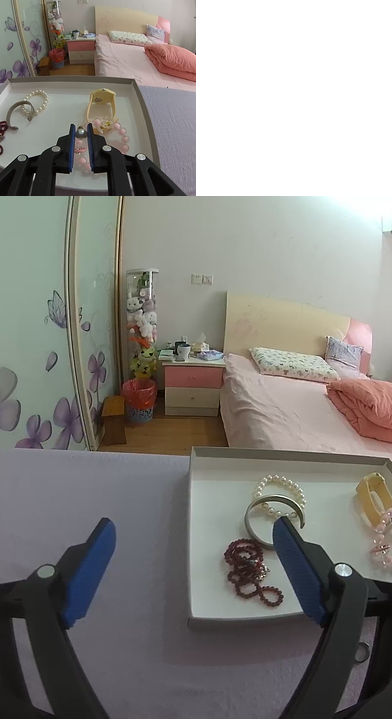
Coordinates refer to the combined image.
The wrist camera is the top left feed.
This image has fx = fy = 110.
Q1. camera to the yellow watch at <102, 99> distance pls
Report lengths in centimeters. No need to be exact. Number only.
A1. 21

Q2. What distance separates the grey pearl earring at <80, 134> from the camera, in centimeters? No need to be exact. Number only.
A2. 11

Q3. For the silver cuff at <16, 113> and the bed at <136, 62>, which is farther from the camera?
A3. bed

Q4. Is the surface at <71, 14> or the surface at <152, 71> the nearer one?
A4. surface at <152, 71>

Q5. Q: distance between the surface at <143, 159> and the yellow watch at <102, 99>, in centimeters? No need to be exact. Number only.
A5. 15

